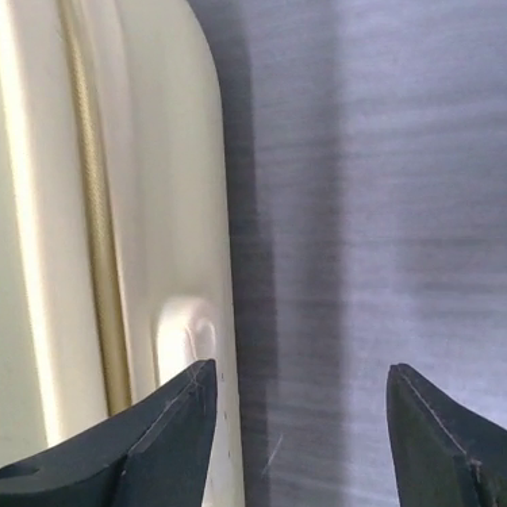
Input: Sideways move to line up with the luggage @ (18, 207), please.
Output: Around 3.0 inches to the left.
